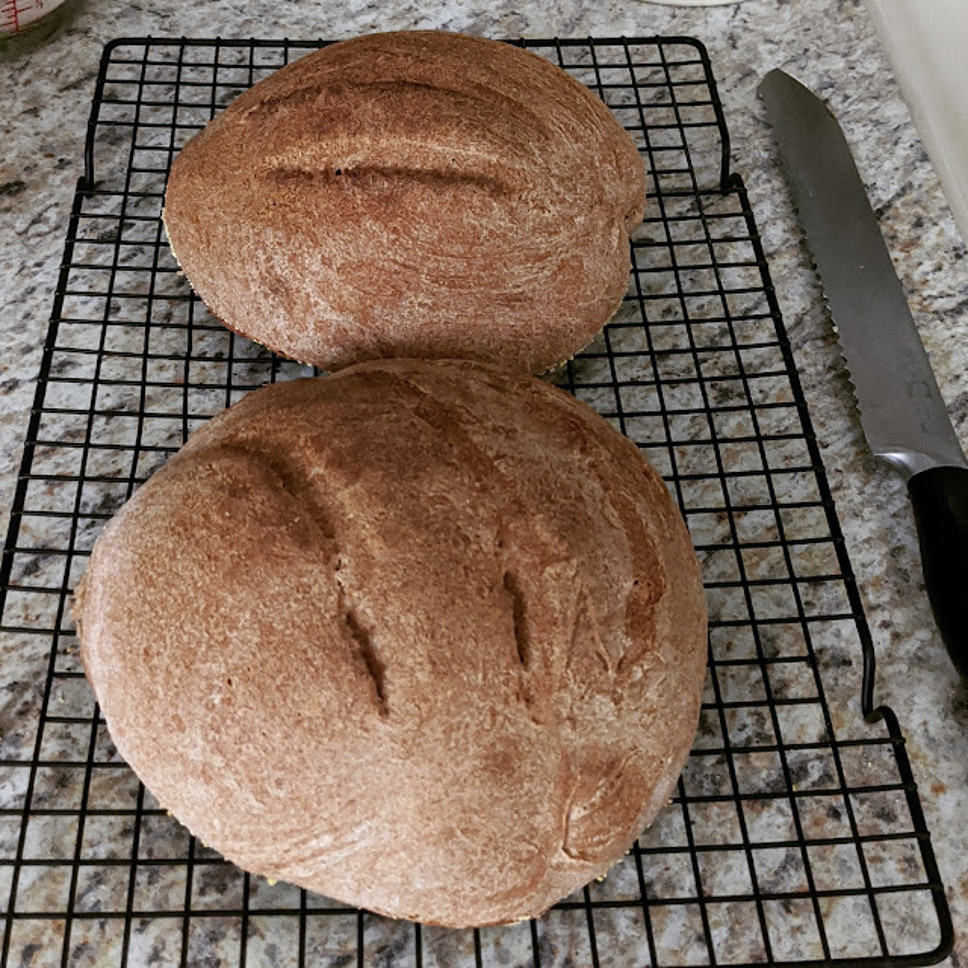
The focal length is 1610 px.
lens-to-round bread loaf located at <406, 637> distance:
18.8 inches
lens-to-point <203, 605> distance:
19.2 inches
lens-to-serrated knife blade located at <859, 283> distance:
25.7 inches
lens-to-point <357, 279> distance:
22.5 inches
lens-to-point <260, 446> distance:
20.6 inches
lens-to-point <374, 498> distance:
19.5 inches
